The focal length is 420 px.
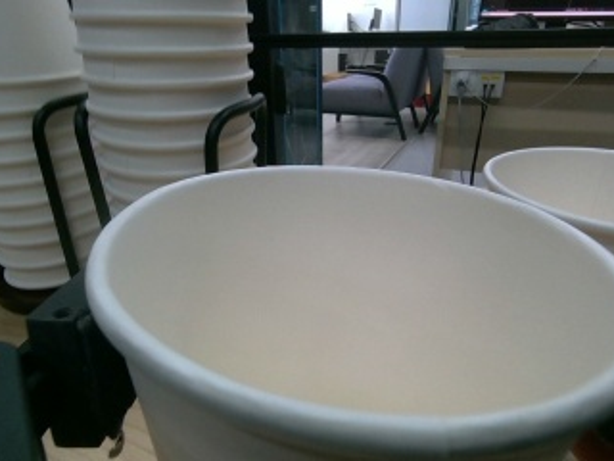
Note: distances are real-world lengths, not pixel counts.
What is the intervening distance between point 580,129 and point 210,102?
1512 mm

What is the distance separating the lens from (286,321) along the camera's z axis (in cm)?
10.2

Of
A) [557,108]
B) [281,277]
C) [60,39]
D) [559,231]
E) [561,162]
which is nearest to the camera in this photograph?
[559,231]

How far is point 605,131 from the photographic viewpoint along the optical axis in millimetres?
1330

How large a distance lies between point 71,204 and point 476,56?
144.3 centimetres

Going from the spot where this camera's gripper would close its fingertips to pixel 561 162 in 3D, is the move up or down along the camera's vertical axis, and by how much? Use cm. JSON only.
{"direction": "up", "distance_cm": 3.7}

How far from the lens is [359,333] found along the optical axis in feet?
0.343

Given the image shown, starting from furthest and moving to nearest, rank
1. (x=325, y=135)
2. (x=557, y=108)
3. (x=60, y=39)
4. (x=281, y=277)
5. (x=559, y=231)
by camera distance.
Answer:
1. (x=325, y=135)
2. (x=557, y=108)
3. (x=60, y=39)
4. (x=281, y=277)
5. (x=559, y=231)

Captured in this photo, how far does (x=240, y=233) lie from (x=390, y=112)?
10.970 ft

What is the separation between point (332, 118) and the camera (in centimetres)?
402.0

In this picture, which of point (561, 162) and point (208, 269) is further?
point (561, 162)

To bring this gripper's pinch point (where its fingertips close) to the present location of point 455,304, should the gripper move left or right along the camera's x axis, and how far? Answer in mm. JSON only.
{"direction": "right", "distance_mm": 26}

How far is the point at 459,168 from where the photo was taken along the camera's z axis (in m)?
1.549

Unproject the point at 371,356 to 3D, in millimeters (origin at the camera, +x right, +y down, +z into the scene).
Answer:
(16, 31, 104)

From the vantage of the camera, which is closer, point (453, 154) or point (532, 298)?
point (532, 298)

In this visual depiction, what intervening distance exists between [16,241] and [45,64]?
108mm

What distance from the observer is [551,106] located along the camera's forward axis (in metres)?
1.358

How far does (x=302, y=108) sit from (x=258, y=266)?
1880mm

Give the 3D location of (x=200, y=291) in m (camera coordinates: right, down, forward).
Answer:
(-0.022, 0.013, 0.087)

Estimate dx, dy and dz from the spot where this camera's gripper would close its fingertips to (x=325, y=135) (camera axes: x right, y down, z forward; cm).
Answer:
(14.3, -79.6, 336.2)

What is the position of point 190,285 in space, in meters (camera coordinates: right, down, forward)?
(-0.024, 0.011, 0.085)

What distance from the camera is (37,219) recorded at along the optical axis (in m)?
0.248

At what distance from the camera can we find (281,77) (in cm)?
162.1

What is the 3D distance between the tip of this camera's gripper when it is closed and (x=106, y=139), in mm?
146

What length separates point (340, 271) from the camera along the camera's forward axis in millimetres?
104

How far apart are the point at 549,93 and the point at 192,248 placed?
5.124ft

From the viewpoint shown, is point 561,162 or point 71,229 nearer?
point 561,162
